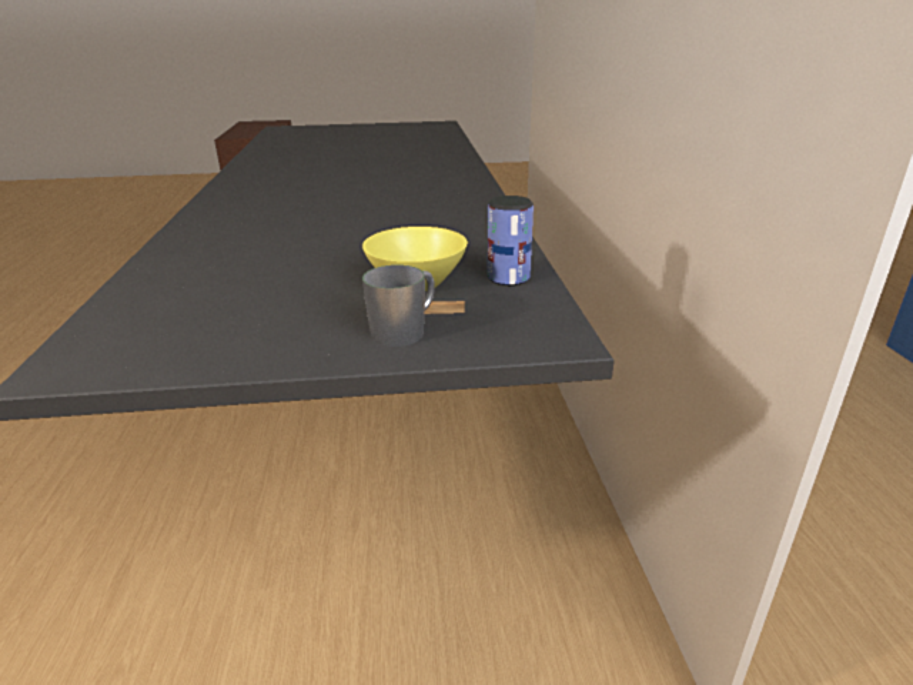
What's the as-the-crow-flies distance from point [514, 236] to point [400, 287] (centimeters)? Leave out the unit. 24
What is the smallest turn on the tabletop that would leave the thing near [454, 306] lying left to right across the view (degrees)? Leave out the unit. 2
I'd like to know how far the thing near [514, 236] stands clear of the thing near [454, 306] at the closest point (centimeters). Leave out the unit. 10
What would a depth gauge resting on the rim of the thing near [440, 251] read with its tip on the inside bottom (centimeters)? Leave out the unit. 6
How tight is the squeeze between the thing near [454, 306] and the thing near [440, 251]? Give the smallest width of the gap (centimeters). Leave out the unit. 4
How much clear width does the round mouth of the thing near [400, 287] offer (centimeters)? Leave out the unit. 7
